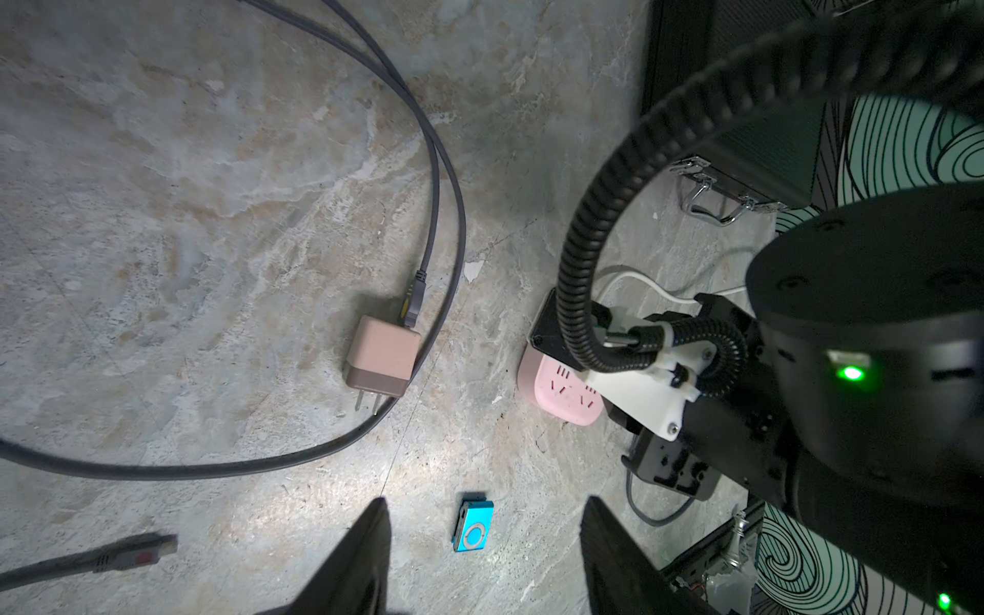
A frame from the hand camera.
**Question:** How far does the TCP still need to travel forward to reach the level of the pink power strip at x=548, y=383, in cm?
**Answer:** 18 cm along the approach axis.

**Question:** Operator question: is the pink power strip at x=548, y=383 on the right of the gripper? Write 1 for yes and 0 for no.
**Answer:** 1

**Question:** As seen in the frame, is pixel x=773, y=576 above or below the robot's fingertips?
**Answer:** Pixel x=773, y=576 appears below the robot's fingertips in the frame.

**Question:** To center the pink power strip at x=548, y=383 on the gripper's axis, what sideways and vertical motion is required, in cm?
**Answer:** The gripper should go 6 cm to the right and 10 cm down.

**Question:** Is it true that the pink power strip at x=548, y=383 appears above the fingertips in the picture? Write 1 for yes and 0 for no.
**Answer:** 1.

